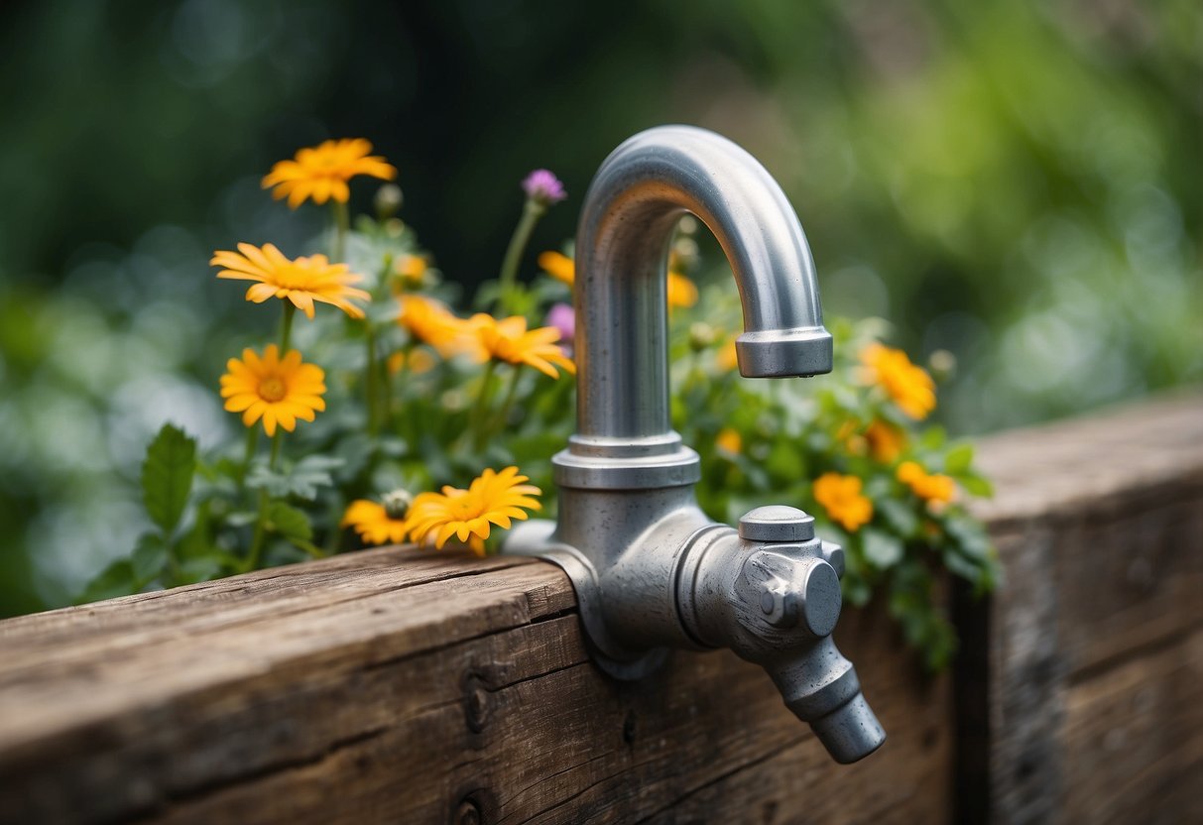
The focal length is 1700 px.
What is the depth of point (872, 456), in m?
0.74
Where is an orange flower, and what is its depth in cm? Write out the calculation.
Pixel: (292, 278)
Edges: (212, 259), (371, 297)
Span in the image = sqrt((371 - 212)^2 + (297 - 259)^2) = 163 px
Physical span ≈ 5.6 cm
Depth = focal length * physical span / span in the image = 1700 * 5.6 / 163 = 58.4 cm
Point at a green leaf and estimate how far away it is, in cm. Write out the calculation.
Pixel: (169, 476)
Edges: (163, 532), (174, 425)
Span in the image = sqrt((174 - 163)^2 + (532 - 425)^2) = 108 px
Physical span ≈ 3.9 cm
Depth = focal length * physical span / span in the image = 1700 * 3.9 / 108 = 61.4 cm
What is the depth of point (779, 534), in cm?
54.7
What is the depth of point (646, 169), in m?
0.58
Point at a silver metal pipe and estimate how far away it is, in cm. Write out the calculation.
Pixel: (655, 473)
Edges: (650, 131), (842, 762)
Span in the image = sqrt((842 - 650)^2 + (762 - 131)^2) = 660 px
Physical span ≈ 22.5 cm
Depth = focal length * physical span / span in the image = 1700 * 22.5 / 660 = 58.0 cm
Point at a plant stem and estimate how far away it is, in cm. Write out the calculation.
Pixel: (263, 509)
Edges: (250, 570), (280, 429)
Span in the image = sqrt((280 - 250)^2 + (570 - 429)^2) = 144 px
Physical span ≈ 5.4 cm
Depth = focal length * physical span / span in the image = 1700 * 5.4 / 144 = 63.8 cm
